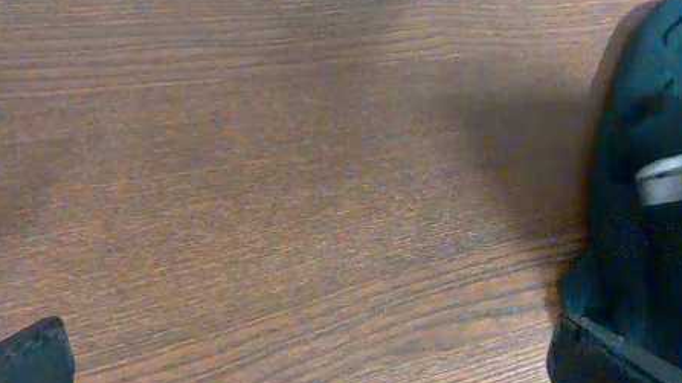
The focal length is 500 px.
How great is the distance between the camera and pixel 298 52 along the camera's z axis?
29.7 cm

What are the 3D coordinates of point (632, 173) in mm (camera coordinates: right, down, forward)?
(183, -12, 320)

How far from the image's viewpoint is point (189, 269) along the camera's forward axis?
0.237m

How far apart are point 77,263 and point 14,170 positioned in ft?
0.185

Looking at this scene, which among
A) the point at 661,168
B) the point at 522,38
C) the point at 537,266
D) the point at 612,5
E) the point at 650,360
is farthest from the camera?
the point at 612,5

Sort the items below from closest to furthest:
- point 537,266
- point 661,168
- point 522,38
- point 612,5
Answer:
point 537,266 → point 661,168 → point 522,38 → point 612,5

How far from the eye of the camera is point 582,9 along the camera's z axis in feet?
1.245

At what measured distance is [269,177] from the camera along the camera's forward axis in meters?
0.264

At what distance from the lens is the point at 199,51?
0.915 ft

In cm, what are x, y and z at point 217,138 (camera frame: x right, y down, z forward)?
(-6.7, -2.9, 26.4)

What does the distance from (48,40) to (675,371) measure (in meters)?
0.297

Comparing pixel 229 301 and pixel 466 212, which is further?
pixel 466 212

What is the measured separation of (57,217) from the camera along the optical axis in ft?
0.747

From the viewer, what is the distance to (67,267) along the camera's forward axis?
22.2 centimetres

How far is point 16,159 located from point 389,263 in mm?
194

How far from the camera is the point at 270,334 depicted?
0.237 metres

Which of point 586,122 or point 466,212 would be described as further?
point 586,122

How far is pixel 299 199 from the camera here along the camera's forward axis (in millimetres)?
265

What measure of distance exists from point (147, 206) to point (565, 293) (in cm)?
23.1

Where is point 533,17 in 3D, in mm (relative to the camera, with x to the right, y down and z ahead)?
(140, -127, 363)

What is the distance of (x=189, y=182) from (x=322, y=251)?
0.077 metres
